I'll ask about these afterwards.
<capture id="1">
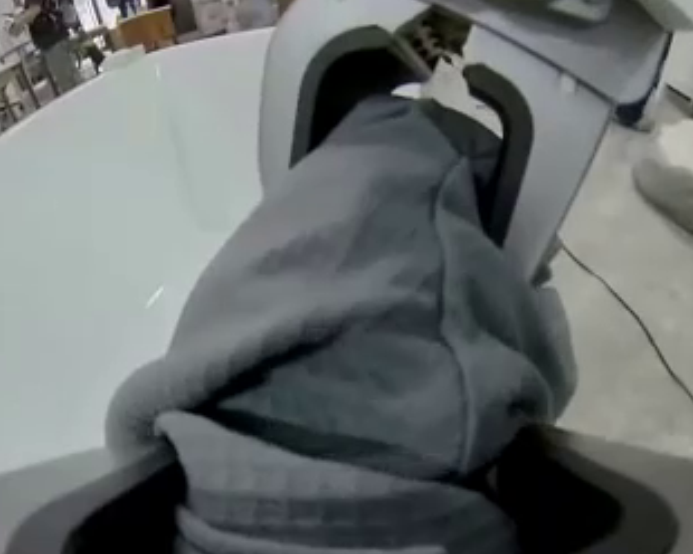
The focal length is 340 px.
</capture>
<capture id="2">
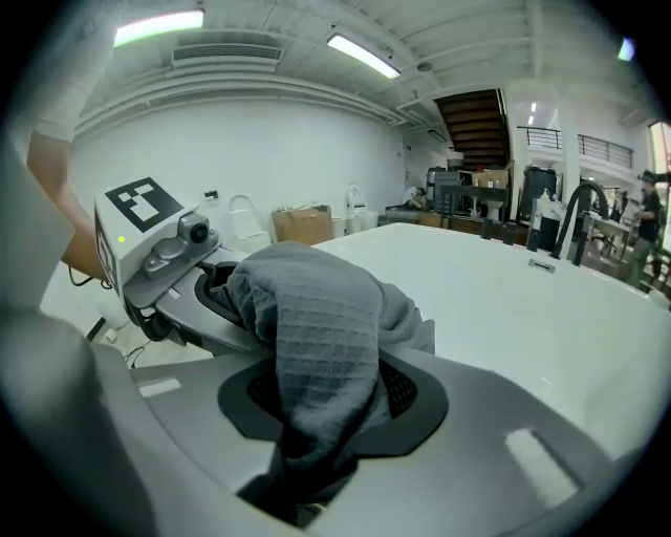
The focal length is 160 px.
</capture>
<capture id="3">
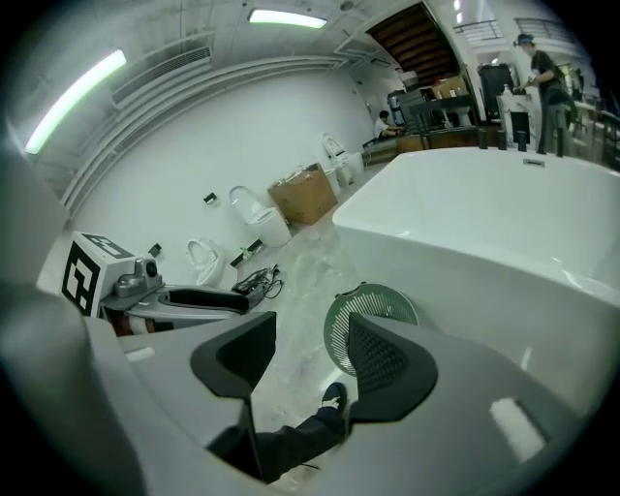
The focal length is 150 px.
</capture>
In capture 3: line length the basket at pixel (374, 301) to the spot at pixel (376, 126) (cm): 415.3
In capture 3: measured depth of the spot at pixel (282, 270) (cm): 142.8
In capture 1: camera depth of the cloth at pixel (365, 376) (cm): 6.9
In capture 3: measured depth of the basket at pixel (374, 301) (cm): 57.0
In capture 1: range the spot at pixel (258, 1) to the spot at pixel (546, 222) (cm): 594.5
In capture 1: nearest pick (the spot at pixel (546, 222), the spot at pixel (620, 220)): spot at pixel (546, 222)
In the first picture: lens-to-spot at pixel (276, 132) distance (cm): 12.1
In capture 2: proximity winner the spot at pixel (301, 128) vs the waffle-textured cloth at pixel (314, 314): waffle-textured cloth at pixel (314, 314)
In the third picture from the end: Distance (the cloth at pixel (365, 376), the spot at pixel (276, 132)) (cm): 9.7
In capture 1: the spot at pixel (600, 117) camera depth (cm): 7.9
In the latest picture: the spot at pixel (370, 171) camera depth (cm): 243.8
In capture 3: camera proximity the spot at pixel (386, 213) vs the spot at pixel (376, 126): spot at pixel (386, 213)
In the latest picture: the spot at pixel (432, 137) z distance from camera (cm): 171.5
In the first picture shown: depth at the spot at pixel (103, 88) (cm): 55.2
